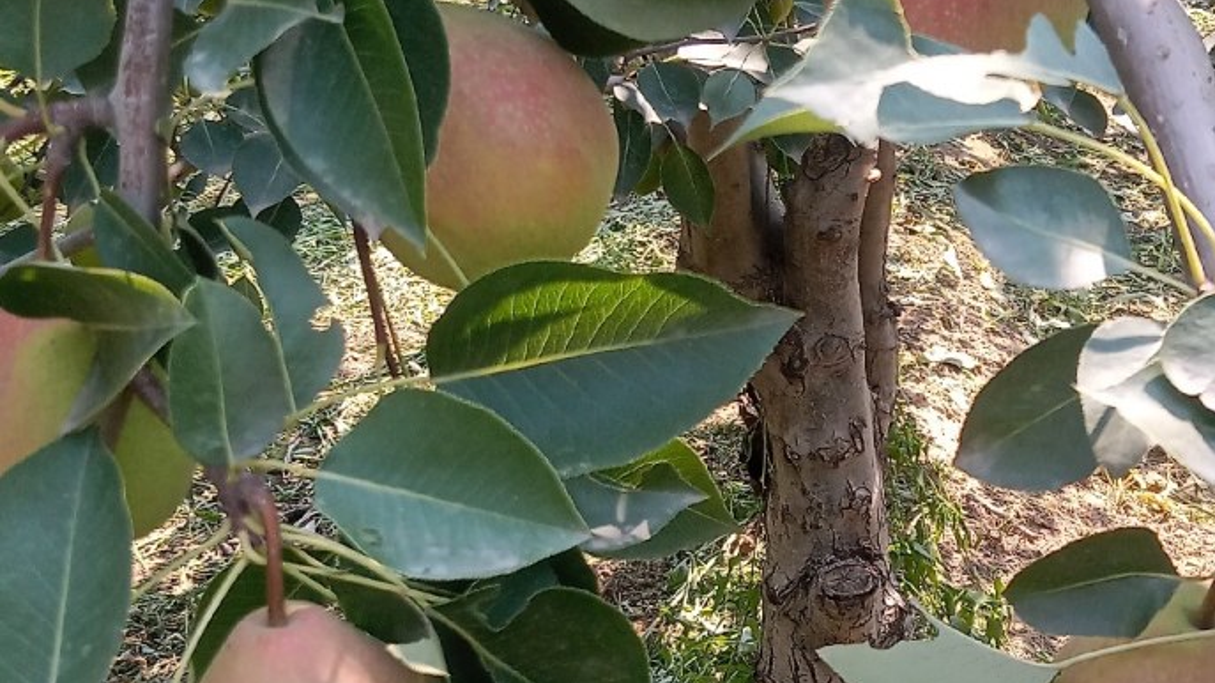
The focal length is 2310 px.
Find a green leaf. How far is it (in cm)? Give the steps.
Position in the image: (596, 354)
Edge pixels: (386, 399), (777, 338)
Apparent size = √((777 − 386)² + (399 − 338)²) = 396 px
Real size ≈ 9.6 cm
Distance = focal length × real size ÷ apparent size = 2310 × 9.6 ÷ 396 = 56.0 cm
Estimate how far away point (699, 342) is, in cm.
55.5
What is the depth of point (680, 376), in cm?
55.6
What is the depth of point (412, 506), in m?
0.541
